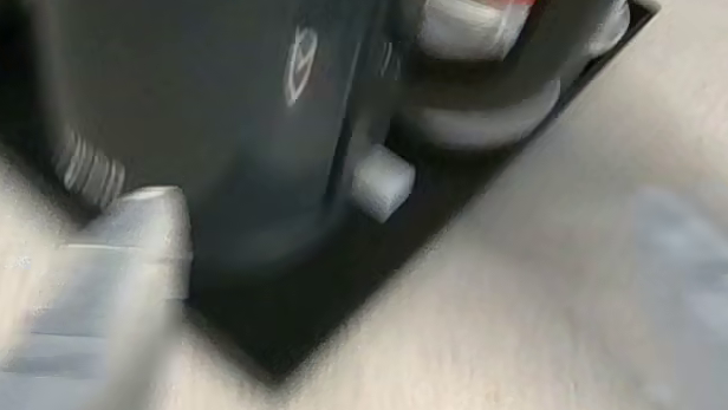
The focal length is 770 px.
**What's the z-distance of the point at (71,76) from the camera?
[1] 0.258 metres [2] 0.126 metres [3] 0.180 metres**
[1] 0.258 metres

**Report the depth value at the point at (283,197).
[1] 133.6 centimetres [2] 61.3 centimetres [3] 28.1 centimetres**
[3] 28.1 centimetres

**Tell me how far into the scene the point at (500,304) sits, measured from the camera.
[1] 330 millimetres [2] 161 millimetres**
[1] 330 millimetres

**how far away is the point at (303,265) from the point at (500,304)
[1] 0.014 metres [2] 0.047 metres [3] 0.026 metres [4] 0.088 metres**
[4] 0.088 metres

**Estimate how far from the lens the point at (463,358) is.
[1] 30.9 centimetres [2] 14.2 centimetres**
[1] 30.9 centimetres

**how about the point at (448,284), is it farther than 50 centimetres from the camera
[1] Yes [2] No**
[2] No

